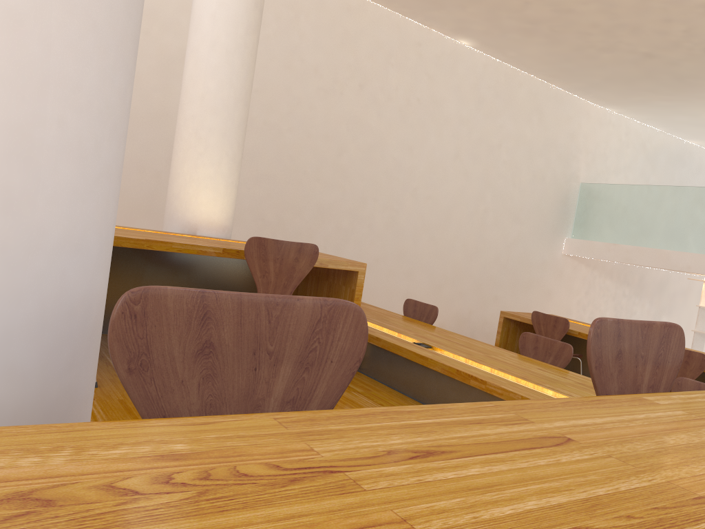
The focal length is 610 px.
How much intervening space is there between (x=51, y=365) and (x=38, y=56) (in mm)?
414

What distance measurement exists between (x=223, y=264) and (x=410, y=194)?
3.43 metres

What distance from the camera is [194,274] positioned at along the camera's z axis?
3634mm

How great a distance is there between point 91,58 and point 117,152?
148mm

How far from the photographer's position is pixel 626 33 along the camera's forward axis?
5.95 m

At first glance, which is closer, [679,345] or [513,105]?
[679,345]

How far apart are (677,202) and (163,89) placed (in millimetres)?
5845

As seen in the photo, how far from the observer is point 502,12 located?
592cm

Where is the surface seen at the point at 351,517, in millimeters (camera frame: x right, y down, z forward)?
(-1, 178, 430)

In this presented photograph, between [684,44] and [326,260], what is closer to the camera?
[326,260]

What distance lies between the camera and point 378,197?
21.3ft

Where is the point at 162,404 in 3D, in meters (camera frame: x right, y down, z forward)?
(-0.24, 0.18, 0.79)

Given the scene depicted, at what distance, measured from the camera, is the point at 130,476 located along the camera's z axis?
44cm

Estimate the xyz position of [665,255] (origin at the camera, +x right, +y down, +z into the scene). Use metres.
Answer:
(3.66, -0.11, 7.15)

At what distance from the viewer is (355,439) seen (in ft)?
1.93

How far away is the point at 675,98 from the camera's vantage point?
743 centimetres

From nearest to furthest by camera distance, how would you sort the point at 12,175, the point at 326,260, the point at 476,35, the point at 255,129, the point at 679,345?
the point at 12,175, the point at 679,345, the point at 326,260, the point at 255,129, the point at 476,35

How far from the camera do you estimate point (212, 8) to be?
3.59 metres

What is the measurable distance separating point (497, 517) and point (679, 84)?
772 cm

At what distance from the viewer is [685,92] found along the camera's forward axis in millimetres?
7125

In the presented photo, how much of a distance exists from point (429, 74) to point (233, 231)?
9.20 ft

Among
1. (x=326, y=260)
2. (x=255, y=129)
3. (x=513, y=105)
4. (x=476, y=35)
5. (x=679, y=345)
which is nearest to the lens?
(x=679, y=345)

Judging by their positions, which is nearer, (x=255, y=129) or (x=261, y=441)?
(x=261, y=441)
